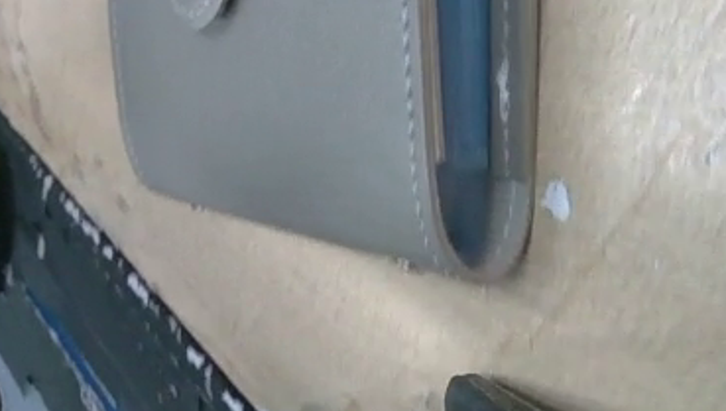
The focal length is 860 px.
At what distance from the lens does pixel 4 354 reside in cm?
38.9

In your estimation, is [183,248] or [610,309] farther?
[183,248]

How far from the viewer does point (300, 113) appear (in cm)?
14.5

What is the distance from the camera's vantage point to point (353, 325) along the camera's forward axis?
0.177 meters

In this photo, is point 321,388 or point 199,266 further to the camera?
point 199,266

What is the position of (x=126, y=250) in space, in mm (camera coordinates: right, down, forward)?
(-75, 14, 264)

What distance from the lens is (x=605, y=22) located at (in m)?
0.121

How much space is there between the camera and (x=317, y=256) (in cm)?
18.2

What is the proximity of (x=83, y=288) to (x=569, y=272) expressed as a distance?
208 millimetres

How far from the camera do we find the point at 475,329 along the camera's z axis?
0.150 metres

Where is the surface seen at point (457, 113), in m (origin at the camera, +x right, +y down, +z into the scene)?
(0.013, -0.013, 0.129)

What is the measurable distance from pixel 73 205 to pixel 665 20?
0.224 meters

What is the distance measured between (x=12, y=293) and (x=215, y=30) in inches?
9.54

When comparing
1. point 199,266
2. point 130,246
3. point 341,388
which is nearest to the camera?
point 341,388

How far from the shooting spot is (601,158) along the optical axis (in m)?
0.125

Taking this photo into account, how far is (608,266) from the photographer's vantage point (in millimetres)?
127

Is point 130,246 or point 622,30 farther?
point 130,246

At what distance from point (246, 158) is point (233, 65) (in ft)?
0.056

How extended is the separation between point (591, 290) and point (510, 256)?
0.043ft

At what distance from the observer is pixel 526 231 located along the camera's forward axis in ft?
0.448

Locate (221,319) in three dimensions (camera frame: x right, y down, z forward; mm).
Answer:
(-38, 30, 223)

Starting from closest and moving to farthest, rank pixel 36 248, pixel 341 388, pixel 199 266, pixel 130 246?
pixel 341 388, pixel 199 266, pixel 130 246, pixel 36 248

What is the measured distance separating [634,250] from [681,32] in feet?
0.095
